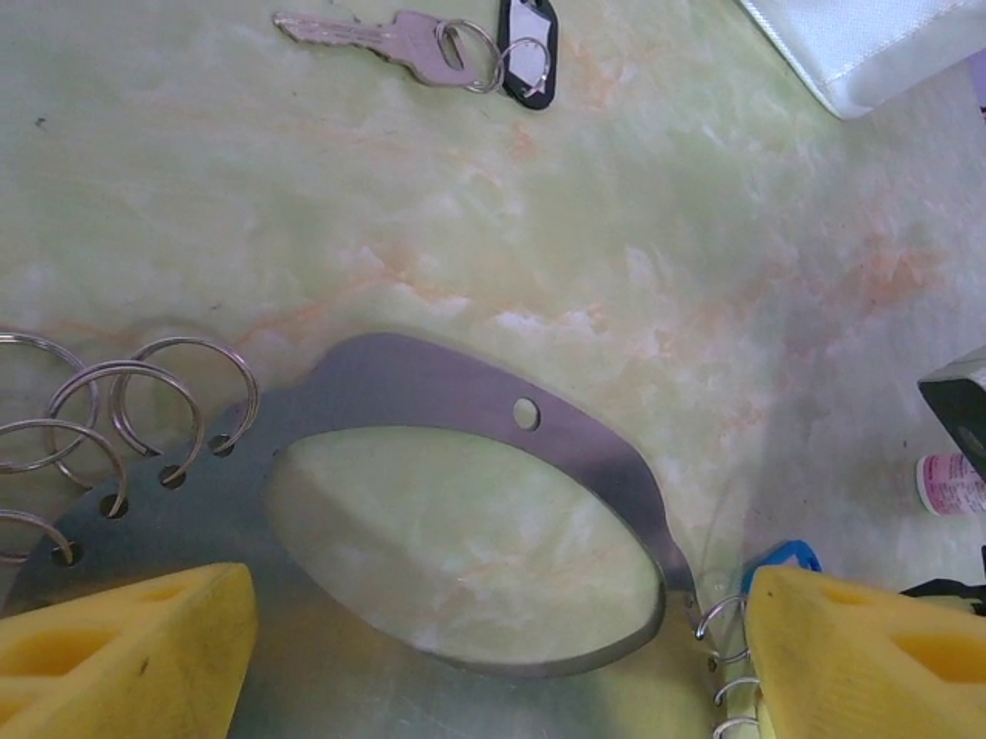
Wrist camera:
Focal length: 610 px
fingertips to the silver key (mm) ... 26 to the left, then 70 up, then 114 forward
